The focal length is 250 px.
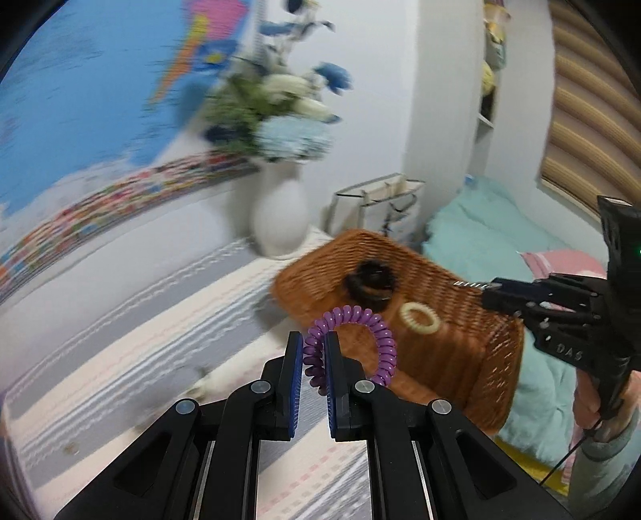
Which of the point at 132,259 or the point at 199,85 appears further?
the point at 132,259

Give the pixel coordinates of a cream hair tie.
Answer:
[420, 318]

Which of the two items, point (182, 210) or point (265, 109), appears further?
point (182, 210)

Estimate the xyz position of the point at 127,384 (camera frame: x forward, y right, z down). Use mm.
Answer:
(217, -233, 139)

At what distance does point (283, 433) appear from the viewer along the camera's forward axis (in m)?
0.068

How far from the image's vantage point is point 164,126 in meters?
0.244

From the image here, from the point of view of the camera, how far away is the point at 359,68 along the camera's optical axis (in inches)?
16.22

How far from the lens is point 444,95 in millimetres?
536

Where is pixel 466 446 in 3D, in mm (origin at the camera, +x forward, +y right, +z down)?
(49, 45, 52)

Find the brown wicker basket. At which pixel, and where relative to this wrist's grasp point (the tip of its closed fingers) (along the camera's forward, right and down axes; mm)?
[473,344], offset (140, 210, 60)

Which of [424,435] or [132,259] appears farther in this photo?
[132,259]

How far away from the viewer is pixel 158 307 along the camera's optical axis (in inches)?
12.07

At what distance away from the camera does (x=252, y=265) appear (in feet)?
1.296

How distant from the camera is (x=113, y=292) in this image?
0.957 ft

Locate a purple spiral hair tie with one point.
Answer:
[381, 336]

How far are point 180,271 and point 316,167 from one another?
34.4cm

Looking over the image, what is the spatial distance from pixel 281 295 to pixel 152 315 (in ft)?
0.676

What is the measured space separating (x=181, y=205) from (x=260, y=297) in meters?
0.189

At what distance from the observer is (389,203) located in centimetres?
55.6

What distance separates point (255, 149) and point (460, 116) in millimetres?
657
